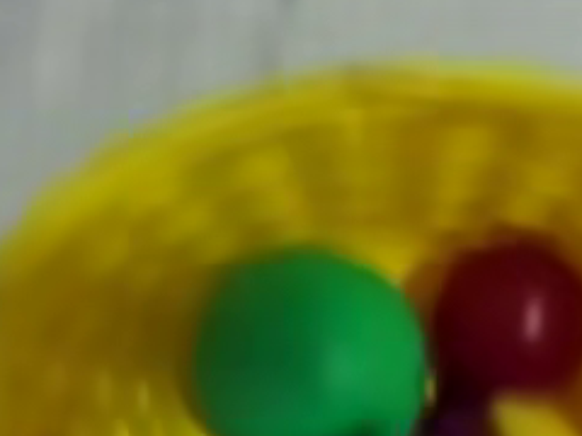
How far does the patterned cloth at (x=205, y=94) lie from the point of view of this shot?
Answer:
can't see any patterned cloth
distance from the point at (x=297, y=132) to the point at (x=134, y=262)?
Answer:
approximately 6.2 centimeters
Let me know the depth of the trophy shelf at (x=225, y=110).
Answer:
trophy shelf not found
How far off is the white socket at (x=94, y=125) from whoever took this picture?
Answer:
white socket not visible
